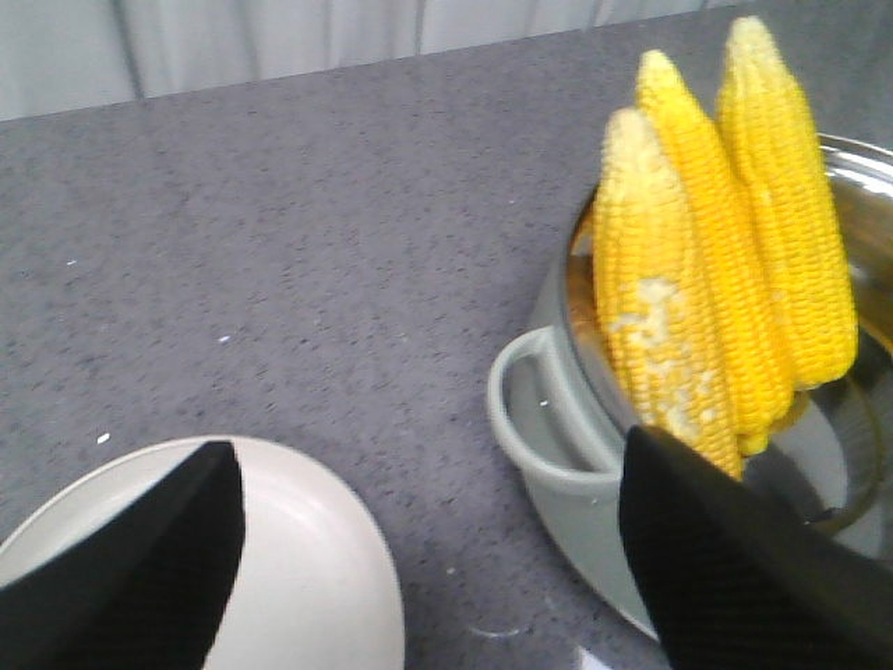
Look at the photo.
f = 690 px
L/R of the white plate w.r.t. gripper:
left
